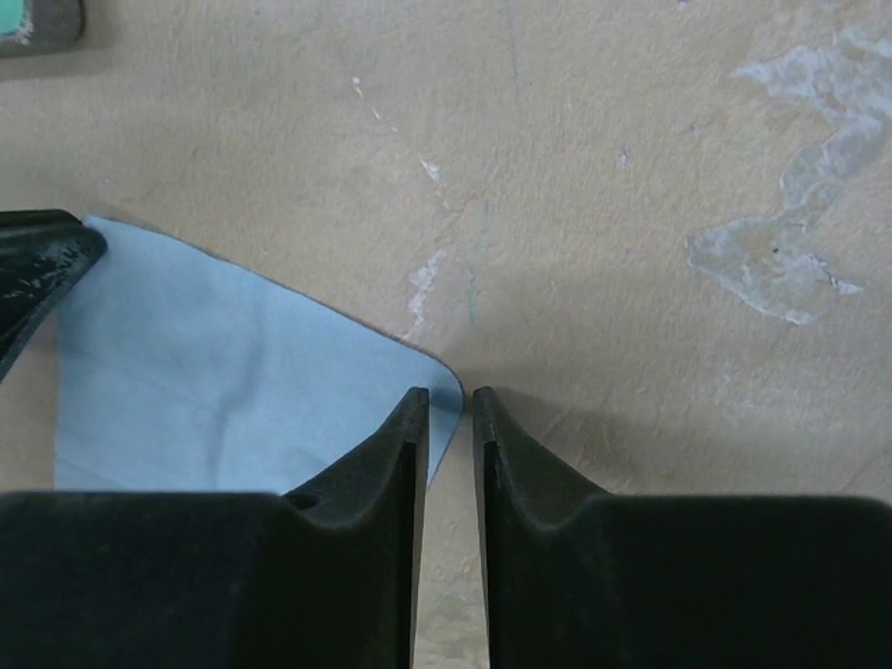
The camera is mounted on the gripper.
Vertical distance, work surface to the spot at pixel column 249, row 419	0.0 centimetres
